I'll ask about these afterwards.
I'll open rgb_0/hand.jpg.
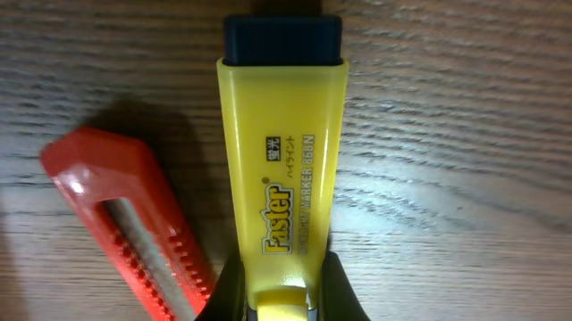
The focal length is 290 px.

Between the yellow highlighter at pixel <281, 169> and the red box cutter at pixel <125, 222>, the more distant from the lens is the red box cutter.
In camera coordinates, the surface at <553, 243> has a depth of 10 cm.
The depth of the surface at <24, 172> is 8 cm.
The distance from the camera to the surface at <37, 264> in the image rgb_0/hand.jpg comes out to 10 cm.
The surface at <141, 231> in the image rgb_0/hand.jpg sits 9 cm from the camera.
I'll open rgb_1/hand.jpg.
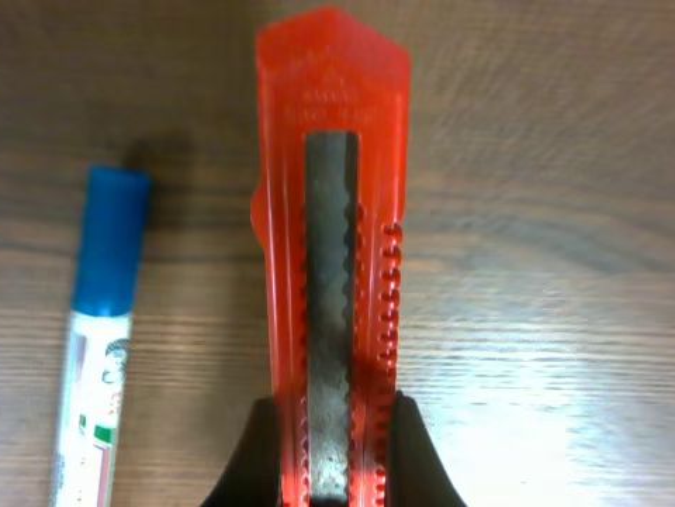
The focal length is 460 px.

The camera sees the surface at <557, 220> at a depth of 13 cm.
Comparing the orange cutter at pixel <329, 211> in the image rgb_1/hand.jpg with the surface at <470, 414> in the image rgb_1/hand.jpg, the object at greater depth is the surface at <470, 414> in the image rgb_1/hand.jpg.
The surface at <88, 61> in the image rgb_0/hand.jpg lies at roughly 6 cm from the camera.
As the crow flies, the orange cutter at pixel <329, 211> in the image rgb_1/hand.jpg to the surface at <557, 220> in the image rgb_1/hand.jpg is 9 cm.
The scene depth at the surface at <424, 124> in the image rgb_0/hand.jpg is 7 cm.
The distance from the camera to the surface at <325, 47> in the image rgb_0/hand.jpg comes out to 5 cm.
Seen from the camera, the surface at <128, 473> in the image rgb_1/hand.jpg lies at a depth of 15 cm.
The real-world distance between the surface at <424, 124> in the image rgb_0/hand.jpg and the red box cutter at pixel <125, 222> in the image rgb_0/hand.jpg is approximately 9 cm.
